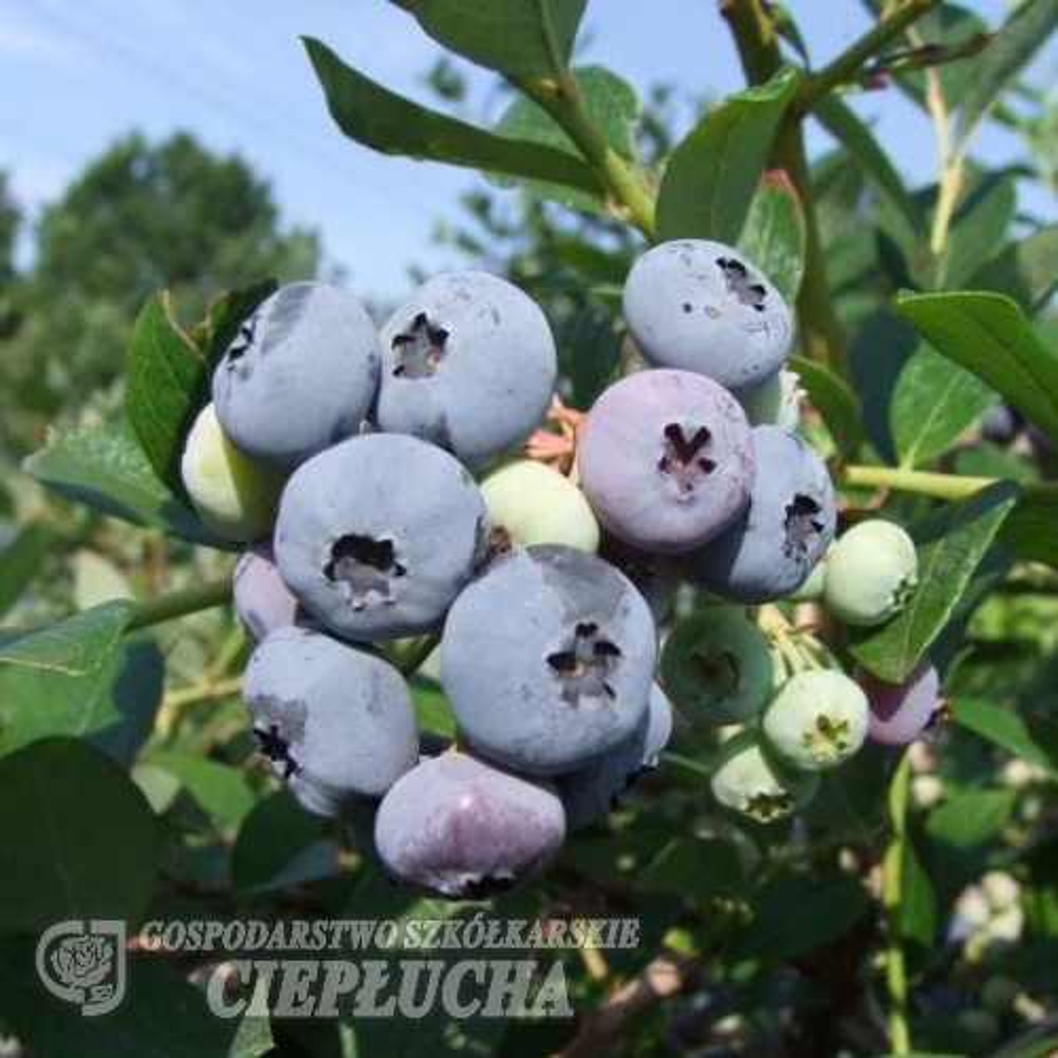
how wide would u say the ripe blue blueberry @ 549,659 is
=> About 1.8cm
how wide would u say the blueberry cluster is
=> About 5.3cm
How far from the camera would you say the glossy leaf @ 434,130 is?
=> About 24.7cm
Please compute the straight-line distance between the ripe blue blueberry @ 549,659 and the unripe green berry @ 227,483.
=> About 3.6cm
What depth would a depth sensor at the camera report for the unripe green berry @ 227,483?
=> About 21.2cm
